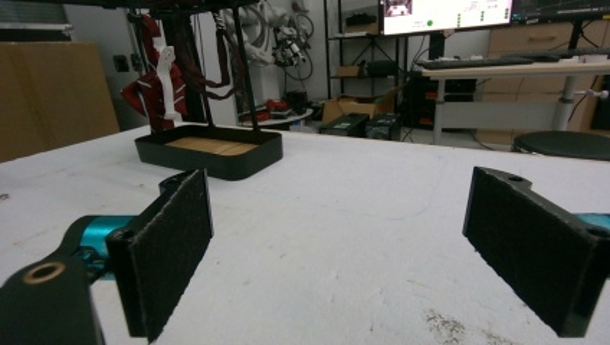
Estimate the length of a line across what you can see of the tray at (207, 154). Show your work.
Actual size ≈ 20.0 cm
Edge pixels: (136, 148), (282, 156)
Apparent size = √((282 - 136)² + (156 - 148)²) = 146 px
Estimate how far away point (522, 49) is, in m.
2.001
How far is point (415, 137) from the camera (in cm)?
262.3
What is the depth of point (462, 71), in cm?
124.4
